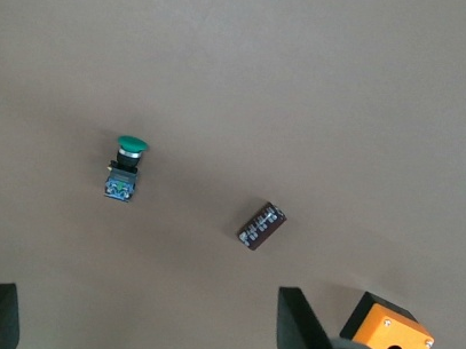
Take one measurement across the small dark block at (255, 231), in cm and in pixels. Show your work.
True size ≈ 6.4 cm
Edges: (243, 244), (278, 209)
Apparent size = sqrt((278 - 243)^2 + (244 - 209)^2) = 49 px
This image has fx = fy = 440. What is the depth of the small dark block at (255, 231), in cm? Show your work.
Depth = focal length * true size / apparent size = 440 * 6.4 / 49 = 57.5 cm
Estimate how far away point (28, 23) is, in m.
0.565
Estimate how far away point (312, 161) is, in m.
0.579
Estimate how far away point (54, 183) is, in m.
0.598
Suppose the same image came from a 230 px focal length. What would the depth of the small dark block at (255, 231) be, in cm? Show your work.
Depth = focal length * true size / apparent size = 230 * 6.4 / 49 = 30.0 cm
